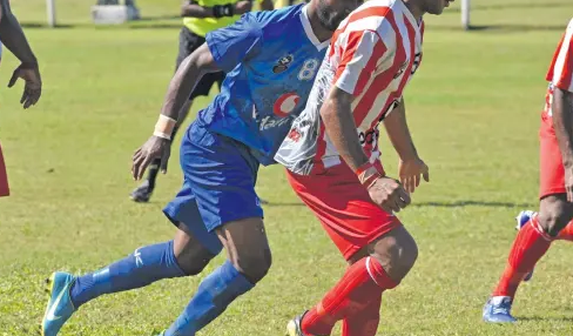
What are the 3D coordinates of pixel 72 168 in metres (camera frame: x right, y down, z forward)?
(-2.12, 0.01, 27.54)

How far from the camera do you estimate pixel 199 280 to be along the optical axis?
17.7 m

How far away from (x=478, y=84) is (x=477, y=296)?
2559 centimetres

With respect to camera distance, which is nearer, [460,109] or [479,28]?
[460,109]

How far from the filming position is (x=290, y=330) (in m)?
12.8

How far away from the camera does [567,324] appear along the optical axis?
50.9ft

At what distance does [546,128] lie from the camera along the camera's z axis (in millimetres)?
15863

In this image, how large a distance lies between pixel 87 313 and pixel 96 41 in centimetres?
4050

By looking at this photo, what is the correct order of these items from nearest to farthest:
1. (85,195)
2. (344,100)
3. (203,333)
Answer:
(344,100) < (203,333) < (85,195)

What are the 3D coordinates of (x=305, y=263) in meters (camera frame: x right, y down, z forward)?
(0.13, 0.65, 18.76)

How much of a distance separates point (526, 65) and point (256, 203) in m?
34.7

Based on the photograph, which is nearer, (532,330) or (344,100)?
(344,100)

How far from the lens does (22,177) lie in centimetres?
2649

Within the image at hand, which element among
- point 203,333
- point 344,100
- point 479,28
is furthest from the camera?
point 479,28

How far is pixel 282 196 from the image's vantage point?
80.5ft

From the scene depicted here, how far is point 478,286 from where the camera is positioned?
17507 mm

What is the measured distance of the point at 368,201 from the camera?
12127mm

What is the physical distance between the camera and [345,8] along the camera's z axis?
1246 cm

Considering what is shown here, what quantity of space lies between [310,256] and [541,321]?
375cm

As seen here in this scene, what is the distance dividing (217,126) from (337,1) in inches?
37.4

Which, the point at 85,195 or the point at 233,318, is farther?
the point at 85,195

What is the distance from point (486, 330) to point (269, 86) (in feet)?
9.24

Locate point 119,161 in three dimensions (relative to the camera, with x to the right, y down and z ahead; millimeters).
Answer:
(-1706, -66, 28364)
